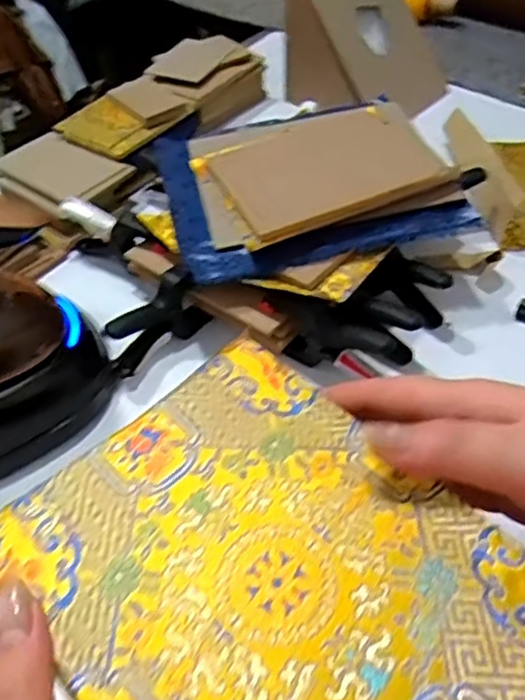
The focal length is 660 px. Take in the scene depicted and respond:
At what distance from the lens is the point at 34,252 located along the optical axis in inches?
24.26

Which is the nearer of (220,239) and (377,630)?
(377,630)

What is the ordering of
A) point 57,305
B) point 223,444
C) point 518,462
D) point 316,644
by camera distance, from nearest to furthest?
1. point 316,644
2. point 518,462
3. point 223,444
4. point 57,305

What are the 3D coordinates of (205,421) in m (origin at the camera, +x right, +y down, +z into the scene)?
(-0.024, 0.030, 0.279)

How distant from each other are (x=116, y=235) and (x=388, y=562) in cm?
43.1

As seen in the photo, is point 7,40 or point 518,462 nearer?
point 518,462

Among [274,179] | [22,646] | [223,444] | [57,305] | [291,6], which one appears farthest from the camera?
[291,6]

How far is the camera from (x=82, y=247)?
626 millimetres

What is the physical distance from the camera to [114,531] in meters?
0.246

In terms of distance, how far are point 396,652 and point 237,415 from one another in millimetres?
108

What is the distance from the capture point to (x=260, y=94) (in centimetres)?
83.3

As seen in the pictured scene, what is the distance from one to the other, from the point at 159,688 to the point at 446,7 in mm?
971

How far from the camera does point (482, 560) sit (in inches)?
9.34

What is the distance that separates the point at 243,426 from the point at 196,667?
94mm

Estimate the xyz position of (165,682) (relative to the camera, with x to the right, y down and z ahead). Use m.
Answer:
(-0.031, 0.105, 0.211)

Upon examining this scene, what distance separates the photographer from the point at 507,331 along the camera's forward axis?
1.827 feet

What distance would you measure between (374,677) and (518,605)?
0.056 m

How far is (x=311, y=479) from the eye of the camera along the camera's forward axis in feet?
0.853

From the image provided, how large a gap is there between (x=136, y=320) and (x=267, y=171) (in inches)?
8.51

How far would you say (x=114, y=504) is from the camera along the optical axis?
253 mm

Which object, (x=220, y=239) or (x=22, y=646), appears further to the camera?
(x=220, y=239)

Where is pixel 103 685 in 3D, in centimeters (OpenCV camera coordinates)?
(-5.0, 10.5, 20.9)

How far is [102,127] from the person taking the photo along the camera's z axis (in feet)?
2.312
